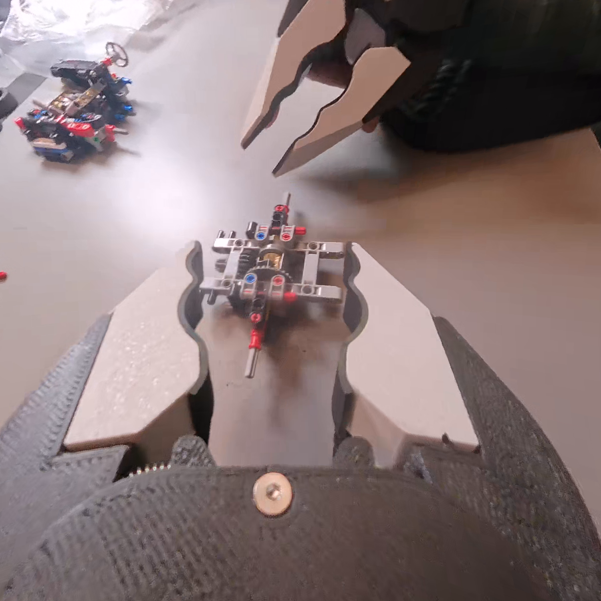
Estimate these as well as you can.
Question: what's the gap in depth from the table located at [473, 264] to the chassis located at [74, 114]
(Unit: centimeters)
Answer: around 5.7cm

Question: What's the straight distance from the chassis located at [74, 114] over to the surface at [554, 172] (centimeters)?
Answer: around 40.2cm

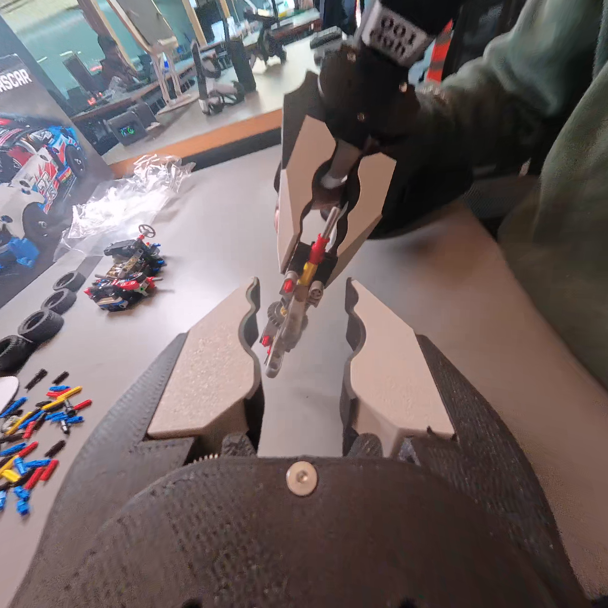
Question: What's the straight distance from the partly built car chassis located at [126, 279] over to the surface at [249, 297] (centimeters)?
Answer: around 30.9cm

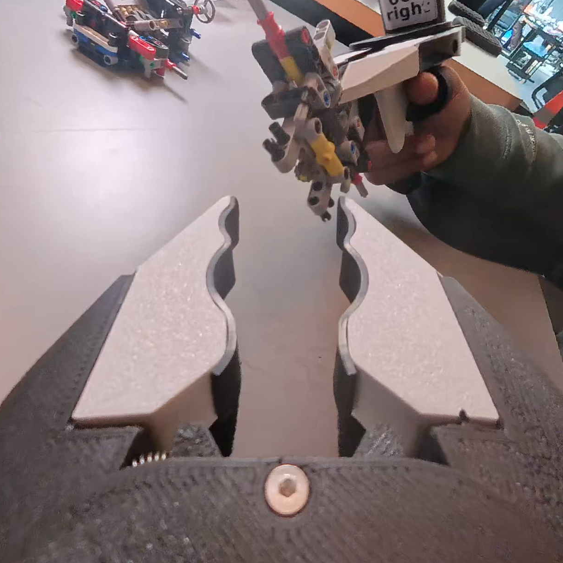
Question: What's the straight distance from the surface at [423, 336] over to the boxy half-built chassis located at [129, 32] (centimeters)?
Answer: around 33.8cm

